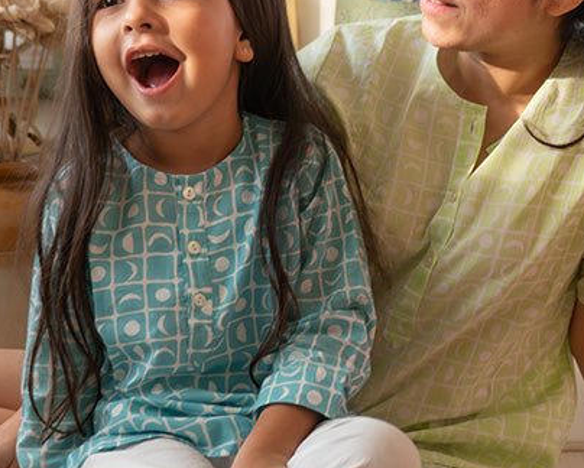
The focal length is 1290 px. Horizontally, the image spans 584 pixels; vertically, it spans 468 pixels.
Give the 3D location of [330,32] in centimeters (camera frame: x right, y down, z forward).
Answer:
(5, -25, 159)

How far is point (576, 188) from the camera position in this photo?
1.43 metres

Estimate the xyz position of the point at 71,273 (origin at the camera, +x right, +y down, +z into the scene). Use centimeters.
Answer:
(-23, 4, 136)

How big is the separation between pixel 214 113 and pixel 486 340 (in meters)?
0.41

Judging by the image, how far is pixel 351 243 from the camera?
1.39m

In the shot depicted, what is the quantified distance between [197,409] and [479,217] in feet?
1.27

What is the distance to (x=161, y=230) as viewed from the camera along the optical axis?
4.51ft

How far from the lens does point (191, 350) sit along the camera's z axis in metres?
1.34

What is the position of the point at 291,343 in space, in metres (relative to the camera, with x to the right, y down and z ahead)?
(0.00, 0.11, 1.34)

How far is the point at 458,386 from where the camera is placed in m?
1.49

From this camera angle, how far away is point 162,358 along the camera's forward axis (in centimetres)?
134

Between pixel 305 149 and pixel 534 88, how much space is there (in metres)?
0.29

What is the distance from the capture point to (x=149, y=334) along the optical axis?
134cm

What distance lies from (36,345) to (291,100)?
0.39m

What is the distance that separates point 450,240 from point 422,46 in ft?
0.79

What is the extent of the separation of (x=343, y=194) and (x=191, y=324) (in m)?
0.22

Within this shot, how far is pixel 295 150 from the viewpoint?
1.40m

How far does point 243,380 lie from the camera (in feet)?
4.48
